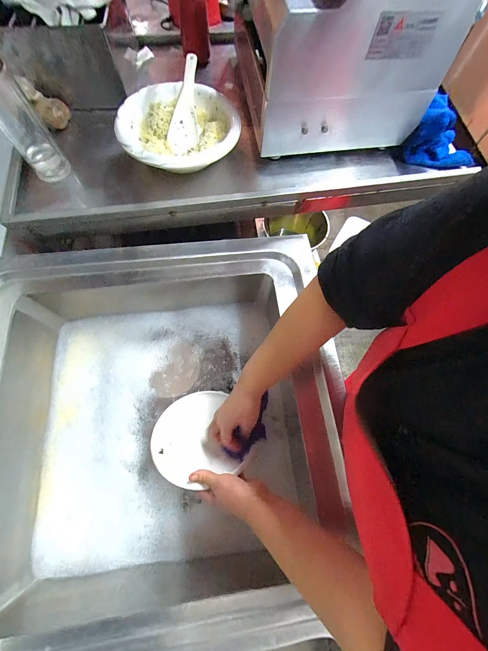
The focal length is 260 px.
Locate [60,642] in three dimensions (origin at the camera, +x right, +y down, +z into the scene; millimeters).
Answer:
(-237, 407, 336)

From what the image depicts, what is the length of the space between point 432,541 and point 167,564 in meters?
0.484

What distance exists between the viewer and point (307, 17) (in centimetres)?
37.7

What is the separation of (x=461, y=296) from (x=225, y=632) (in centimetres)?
49.1

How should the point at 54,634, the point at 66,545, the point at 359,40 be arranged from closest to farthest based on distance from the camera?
the point at 54,634 → the point at 359,40 → the point at 66,545

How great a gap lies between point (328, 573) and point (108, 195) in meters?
0.771

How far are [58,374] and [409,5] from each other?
89.8 cm

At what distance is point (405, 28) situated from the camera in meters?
0.399

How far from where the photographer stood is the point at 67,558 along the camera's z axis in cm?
47.8

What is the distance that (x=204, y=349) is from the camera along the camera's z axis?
2.115 ft

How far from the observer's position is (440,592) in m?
0.178

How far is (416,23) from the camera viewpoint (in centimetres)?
39.6

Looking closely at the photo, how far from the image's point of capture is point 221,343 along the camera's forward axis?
0.648 meters

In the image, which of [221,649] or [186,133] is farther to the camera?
[186,133]

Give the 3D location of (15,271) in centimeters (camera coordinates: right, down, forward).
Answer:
(-43.5, -10.3, 50.0)

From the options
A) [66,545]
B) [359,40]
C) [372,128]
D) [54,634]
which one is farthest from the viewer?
[372,128]

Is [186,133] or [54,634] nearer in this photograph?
[54,634]

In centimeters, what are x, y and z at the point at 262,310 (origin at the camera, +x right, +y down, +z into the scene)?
(4.5, -3.8, 64.9)

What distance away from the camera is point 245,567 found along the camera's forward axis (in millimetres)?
445

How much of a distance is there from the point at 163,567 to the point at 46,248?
2.142 ft

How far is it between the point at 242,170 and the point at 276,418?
0.548m

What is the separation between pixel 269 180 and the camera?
589 mm

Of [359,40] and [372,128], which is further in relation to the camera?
[372,128]
